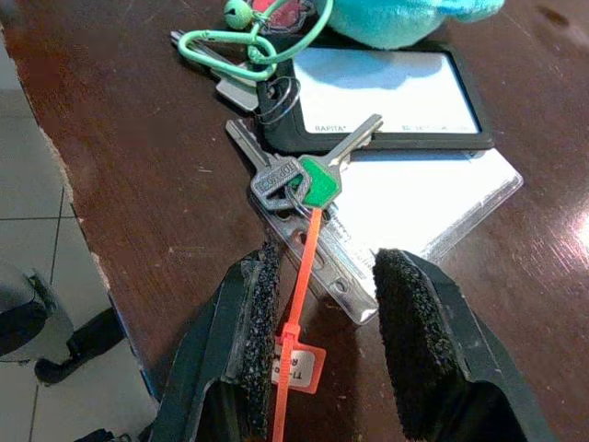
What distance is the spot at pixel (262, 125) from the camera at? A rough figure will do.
14 cm

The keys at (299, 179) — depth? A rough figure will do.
13 cm

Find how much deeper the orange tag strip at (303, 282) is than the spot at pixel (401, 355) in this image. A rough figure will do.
3 cm

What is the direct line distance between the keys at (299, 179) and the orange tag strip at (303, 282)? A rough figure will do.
4 cm

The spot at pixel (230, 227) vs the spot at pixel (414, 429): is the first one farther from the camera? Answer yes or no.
Yes

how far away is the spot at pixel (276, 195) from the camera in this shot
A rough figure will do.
13 cm

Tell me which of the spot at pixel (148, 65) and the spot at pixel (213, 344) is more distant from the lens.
The spot at pixel (148, 65)

